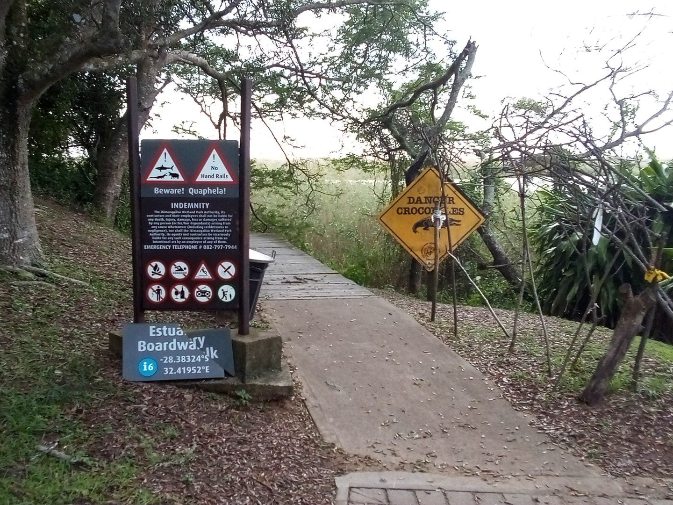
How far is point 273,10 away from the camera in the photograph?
919cm

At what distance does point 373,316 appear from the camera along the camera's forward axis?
704cm

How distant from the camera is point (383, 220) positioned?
7.45 meters

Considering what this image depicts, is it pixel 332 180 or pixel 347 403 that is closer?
pixel 347 403

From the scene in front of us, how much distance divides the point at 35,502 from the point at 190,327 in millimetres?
2316

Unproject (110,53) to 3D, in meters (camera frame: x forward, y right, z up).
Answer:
(5.39, -1.91, 1.69)

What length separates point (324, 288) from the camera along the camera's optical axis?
27.3 feet

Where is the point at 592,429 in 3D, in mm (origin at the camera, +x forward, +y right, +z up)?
(4702, 1804, -1249)

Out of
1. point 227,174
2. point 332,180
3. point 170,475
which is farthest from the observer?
point 332,180

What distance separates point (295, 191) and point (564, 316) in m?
6.01

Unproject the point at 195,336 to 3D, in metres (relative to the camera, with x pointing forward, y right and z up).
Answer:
(4.57, -1.01, -0.60)

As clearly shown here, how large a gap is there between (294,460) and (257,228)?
11.0m

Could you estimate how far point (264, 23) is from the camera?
906 centimetres

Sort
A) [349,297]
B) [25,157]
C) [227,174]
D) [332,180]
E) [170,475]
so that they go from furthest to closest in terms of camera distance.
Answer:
[332,180] → [349,297] → [25,157] → [227,174] → [170,475]

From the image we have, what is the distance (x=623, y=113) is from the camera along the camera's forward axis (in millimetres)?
5065

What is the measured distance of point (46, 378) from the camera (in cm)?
421

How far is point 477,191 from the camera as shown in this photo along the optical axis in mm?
11049

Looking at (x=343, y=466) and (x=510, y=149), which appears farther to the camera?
(x=510, y=149)

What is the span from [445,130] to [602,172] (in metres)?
4.66

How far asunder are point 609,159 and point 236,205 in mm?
3175

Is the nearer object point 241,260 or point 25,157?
point 241,260

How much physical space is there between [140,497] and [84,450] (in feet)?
1.66

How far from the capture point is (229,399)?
4.48 m
